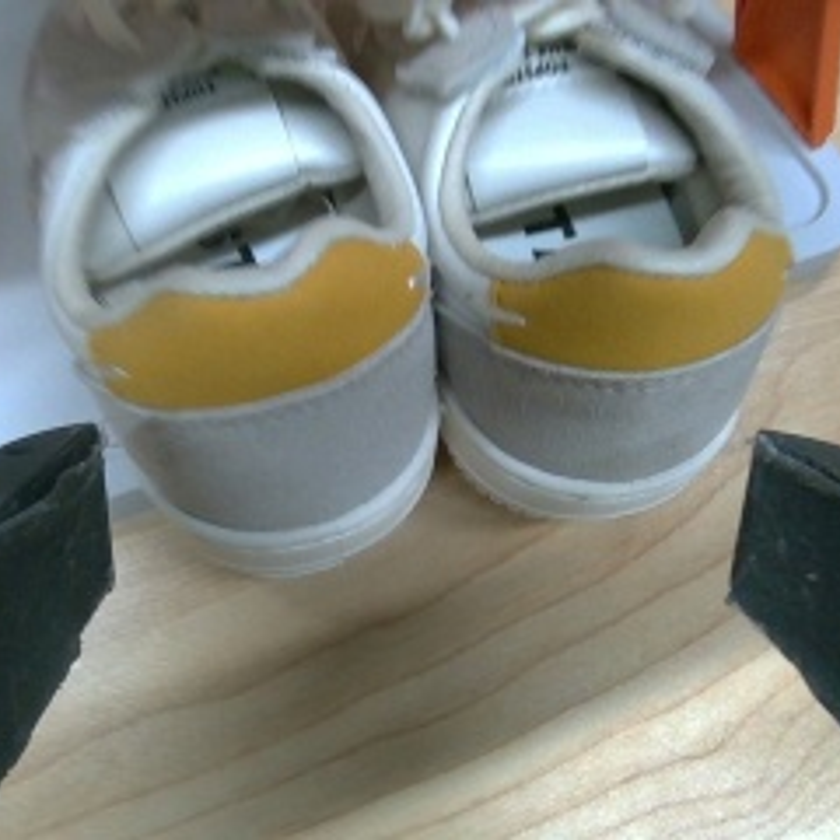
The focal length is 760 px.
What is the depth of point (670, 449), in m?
0.130
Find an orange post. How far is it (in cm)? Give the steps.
Position in the image: (778, 61)
Edges: (750, 73), (838, 73)
Size in the image = 838 - 750 = 88 px
Real size ≈ 2.3 cm
Distance = focal length · real size / size in the image = 760 · 2.3 / 88 = 19.9 cm
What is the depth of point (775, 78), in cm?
20.4
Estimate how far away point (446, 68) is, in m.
0.133
